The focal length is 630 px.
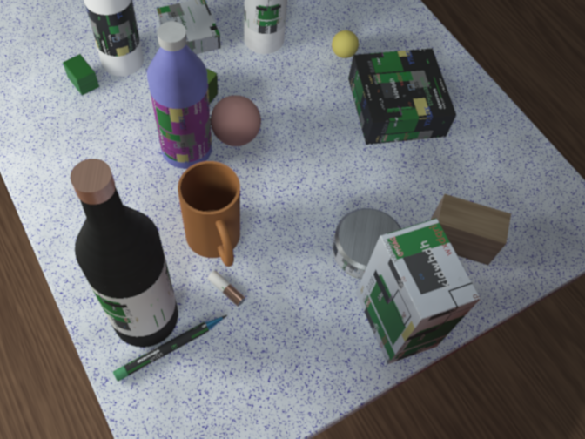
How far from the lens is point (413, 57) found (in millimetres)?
876

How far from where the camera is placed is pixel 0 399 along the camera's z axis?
125.2cm

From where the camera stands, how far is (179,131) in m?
0.751

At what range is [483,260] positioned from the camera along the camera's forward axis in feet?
2.554

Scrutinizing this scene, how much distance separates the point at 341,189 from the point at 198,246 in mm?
207

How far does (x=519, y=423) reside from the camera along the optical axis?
1.307 m

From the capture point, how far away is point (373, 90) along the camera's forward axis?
84.3 cm

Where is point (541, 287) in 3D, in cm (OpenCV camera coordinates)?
(30.4, 8.4, 77.6)

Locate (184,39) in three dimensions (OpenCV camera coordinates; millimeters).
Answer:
(-113, -189, 657)

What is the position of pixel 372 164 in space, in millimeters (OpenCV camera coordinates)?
(107, -74, 847)

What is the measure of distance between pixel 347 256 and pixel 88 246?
0.321 metres

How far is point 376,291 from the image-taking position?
68.0 centimetres

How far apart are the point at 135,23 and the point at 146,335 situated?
16.69 inches

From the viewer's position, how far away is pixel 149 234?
1.794 ft

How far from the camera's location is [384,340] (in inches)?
27.63

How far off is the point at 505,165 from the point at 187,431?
0.537 meters

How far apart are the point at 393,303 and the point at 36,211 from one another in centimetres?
45.3

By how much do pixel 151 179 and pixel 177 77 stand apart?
0.175m
